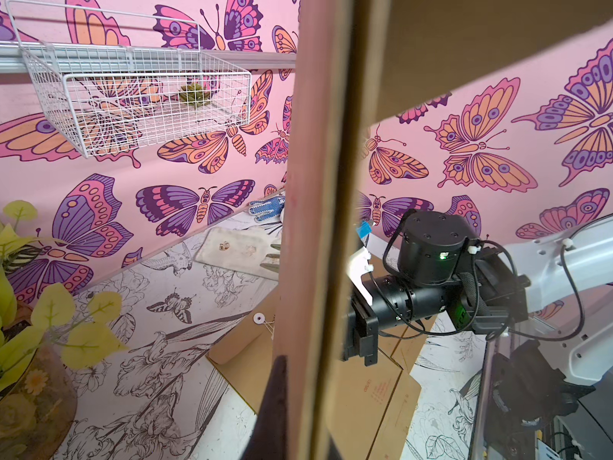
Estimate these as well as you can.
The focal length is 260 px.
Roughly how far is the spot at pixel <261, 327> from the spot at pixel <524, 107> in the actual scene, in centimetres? 72.2 cm
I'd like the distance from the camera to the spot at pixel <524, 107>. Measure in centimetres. Somewhere near 58.9 cm.
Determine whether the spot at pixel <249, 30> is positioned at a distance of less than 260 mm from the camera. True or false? False.
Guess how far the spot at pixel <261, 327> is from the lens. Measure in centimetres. It's about 53.3 cm away.
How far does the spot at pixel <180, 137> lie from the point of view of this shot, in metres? Around 0.566 m.
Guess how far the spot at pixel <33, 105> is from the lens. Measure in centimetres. The spot at pixel <33, 105> sits about 35.4 cm away.
